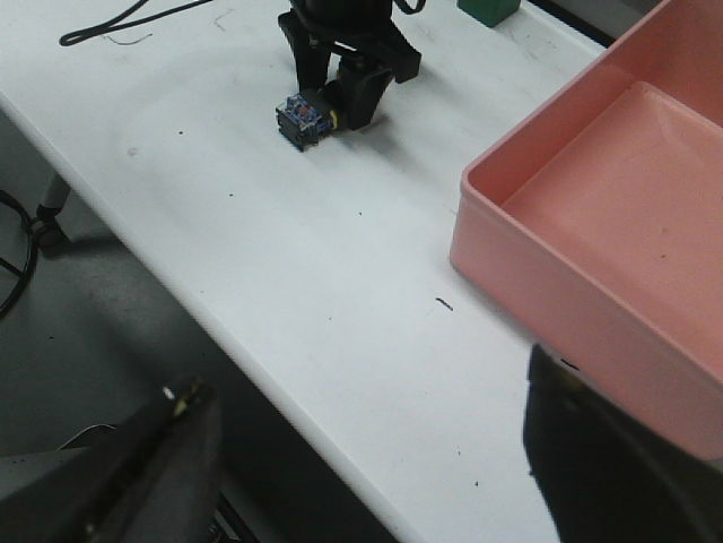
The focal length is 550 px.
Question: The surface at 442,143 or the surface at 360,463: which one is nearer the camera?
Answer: the surface at 360,463

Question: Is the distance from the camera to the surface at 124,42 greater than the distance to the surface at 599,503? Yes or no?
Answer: yes

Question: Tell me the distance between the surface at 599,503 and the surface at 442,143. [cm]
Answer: 43.9 centimeters

